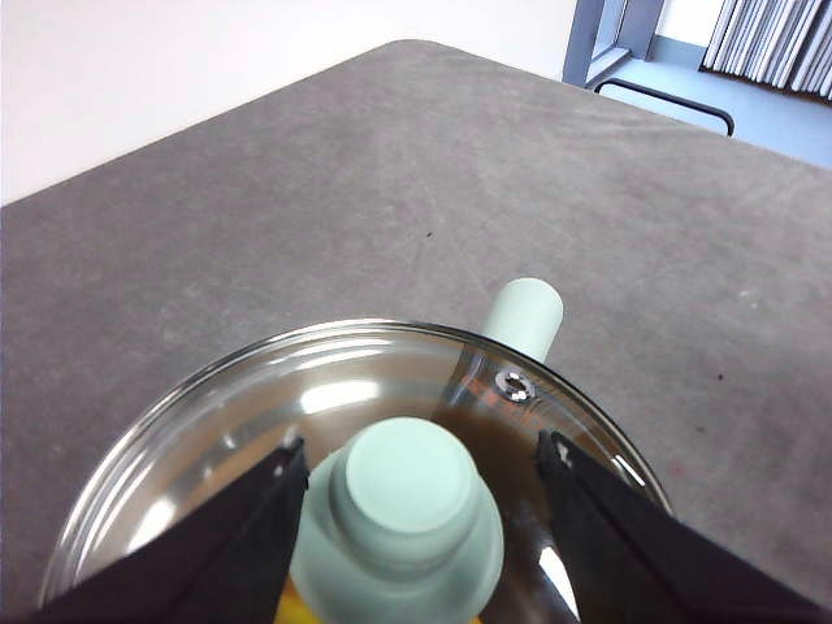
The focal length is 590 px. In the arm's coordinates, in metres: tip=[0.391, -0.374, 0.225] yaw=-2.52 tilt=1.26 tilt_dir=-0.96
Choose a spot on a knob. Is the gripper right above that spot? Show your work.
Knob: pixel (403, 514)
Spot straight below the gripper: (430, 460)
Error right in the image ≈ -0.006 m
Error up in the image ≈ -0.012 m
Image right, in the arm's axes = (cos(yaw), sin(yaw)) = (cos(-2.52), sin(-2.52)) = (-0.813, -0.582)
Image up, in the arm's axes = (-sin(yaw), cos(yaw)) = (0.582, -0.813)
Move = error right × image right + error up × image up = -0.006 × (-0.813, -0.582) + (-0.012) × (0.582, -0.813) = (-0.002, 0.013) m
Target = tip + move = (0.391, -0.374) + (-0.002, 0.013) = (0.389, -0.361) m
Length of the move = √((-0.002)² + 0.013²) = 0.013 m
Lined up (within 0.02 m)? 0.013 < 0.02, so yes
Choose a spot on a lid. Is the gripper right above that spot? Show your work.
Lid: pixel (260, 403)
Spot straight below the gripper: (430, 460)
Error right in the image ≈ -0.051 m
Error up in the image ≈ 0.049 m
Image right, in the arm's axes = (cos(yaw), sin(yaw)) = (cos(-2.52), sin(-2.52)) = (-0.813, -0.582)
Image up, in the arm's axes = (-sin(yaw), cos(yaw)) = (0.582, -0.813)
Move = error right × image right + error up × image up = -0.051 × (-0.813, -0.582) + 0.049 × (0.582, -0.813) = (0.070, -0.010) m
Target = tip + move = (0.391, -0.374) + (0.070, -0.010) = (0.461, -0.384) m
Length of the move = √(0.070² + (-0.010)²) = 0.071 m
Lined up (within 0.02 m)? 0.071 ≥ 0.02, so no
